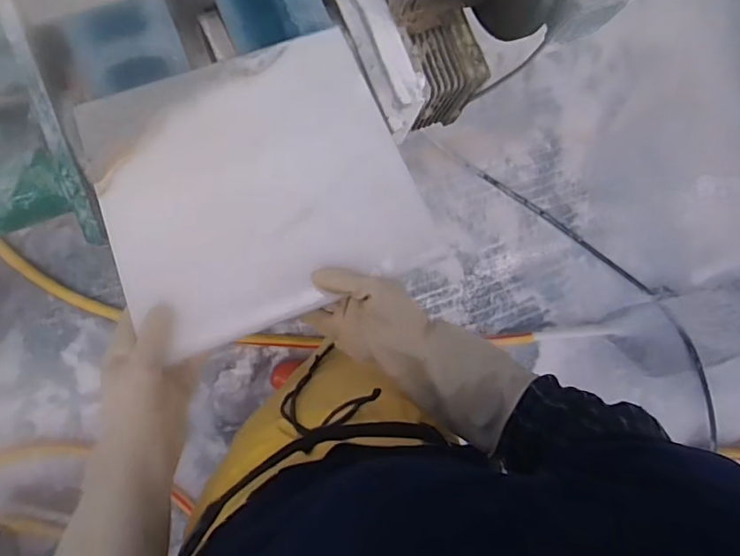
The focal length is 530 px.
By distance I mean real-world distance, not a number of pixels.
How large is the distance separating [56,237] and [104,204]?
85.9 centimetres

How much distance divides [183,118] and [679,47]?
1.411m

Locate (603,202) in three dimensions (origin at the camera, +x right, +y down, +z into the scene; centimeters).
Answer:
(64.3, -20.7, 147.2)

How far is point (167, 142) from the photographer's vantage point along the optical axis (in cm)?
54.8

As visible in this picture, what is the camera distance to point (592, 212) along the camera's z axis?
1.485 m

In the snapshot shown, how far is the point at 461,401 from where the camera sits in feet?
1.498

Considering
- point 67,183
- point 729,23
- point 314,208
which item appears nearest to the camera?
point 314,208

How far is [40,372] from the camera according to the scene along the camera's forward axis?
4.026ft

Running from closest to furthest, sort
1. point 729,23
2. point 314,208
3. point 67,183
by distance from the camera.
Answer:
point 314,208 < point 67,183 < point 729,23

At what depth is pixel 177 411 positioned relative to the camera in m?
0.467

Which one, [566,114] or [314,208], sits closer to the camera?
[314,208]

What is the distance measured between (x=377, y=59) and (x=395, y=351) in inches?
14.63

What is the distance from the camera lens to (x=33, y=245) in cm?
123.4

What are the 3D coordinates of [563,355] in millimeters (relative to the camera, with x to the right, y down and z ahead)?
(496, 198, 1374)

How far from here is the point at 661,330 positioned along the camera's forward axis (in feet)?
4.705

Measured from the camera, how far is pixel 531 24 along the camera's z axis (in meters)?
0.620

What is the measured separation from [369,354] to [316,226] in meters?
0.144

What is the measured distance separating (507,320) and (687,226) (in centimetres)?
54.8

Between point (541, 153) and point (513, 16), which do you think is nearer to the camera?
point (513, 16)

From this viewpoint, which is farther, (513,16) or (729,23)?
(729,23)

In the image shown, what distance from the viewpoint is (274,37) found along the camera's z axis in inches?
24.28

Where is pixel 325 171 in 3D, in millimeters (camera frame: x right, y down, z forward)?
(-45, -109, 550)

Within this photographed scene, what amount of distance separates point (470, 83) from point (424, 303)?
73.0 cm
